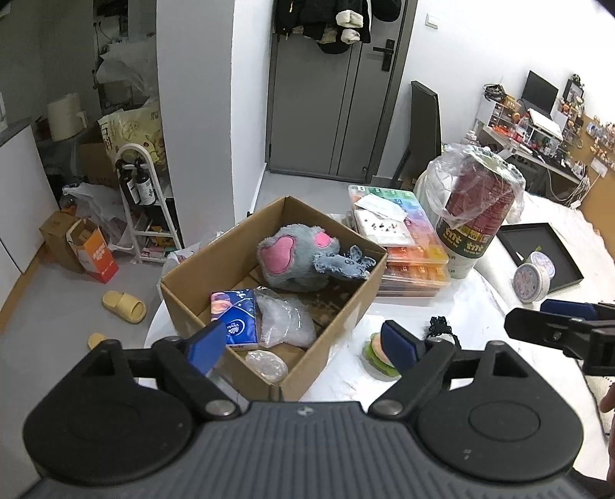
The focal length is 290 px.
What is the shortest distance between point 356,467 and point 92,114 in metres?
2.11

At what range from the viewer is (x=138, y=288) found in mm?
1143

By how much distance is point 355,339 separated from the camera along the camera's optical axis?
346 mm

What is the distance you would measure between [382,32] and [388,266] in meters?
1.59

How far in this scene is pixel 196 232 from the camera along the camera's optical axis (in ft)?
3.75

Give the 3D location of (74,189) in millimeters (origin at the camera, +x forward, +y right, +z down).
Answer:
(978, -1066, -312)

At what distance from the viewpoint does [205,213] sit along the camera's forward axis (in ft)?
3.53

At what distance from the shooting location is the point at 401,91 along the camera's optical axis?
148.7 cm

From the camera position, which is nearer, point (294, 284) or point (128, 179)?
point (294, 284)

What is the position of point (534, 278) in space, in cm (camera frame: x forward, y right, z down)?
(70.8, 75.2, 7.4)

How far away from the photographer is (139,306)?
1046 millimetres

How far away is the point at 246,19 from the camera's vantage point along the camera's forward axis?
687 millimetres

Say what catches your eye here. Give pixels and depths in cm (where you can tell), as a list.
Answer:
- crumpled clear plastic bag (285,321)
- open cardboard box (338,315)
- blue tissue pack (235,319): 30.6 cm

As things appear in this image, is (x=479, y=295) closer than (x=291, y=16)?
Yes

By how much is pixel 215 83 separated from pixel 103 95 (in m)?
1.50

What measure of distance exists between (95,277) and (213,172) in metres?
0.83

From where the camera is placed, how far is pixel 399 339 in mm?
114

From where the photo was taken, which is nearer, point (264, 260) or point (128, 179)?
point (264, 260)
